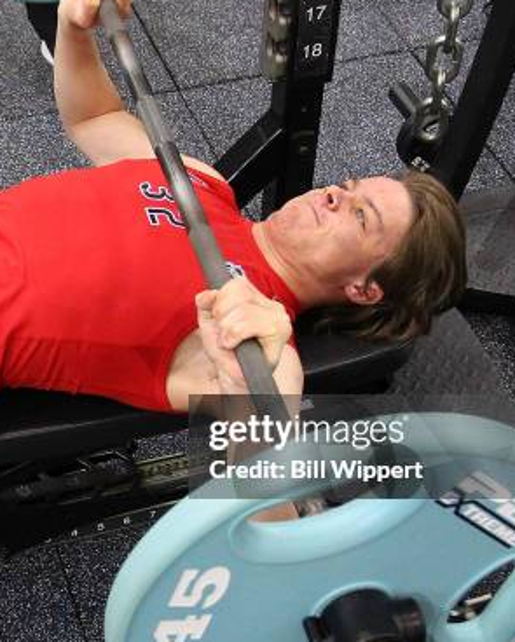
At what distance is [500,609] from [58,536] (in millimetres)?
823

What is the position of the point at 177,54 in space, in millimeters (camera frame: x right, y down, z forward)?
(-224, -745, 3123)

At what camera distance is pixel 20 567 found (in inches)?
80.1

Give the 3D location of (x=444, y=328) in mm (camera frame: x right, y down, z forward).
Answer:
(371, 15, 2272)

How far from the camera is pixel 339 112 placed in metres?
2.99

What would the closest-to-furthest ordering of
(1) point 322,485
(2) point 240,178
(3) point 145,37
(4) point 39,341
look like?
(1) point 322,485 < (4) point 39,341 < (2) point 240,178 < (3) point 145,37

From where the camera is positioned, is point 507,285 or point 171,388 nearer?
point 171,388

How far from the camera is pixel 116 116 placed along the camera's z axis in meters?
2.01

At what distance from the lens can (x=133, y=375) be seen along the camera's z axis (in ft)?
5.46

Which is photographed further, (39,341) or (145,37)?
(145,37)

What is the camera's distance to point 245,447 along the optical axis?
4.12 feet

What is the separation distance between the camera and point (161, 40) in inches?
124

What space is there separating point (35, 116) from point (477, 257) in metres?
1.19

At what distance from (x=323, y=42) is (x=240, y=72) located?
99 centimetres

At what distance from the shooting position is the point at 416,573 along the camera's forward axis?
4.16 ft

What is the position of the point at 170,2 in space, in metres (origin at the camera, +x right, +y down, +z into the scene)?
(-0.26, -0.94, 3.29)

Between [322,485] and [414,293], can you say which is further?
[414,293]

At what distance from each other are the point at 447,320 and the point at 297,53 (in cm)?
61

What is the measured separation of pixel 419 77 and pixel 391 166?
382 mm

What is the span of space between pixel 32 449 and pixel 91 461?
0.95 ft

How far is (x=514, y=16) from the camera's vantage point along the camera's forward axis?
2.09 metres

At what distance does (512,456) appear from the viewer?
3.80ft

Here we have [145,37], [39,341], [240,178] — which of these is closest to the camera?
[39,341]
